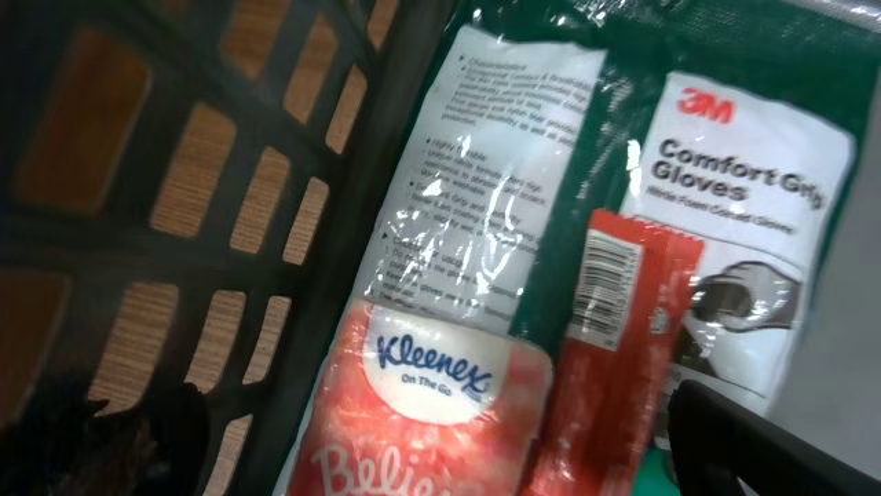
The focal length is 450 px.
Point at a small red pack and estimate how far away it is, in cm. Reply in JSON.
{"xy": [640, 259], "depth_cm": 12.4}
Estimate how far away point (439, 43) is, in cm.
14.4
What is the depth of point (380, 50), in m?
0.132
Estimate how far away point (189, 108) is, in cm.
7.8
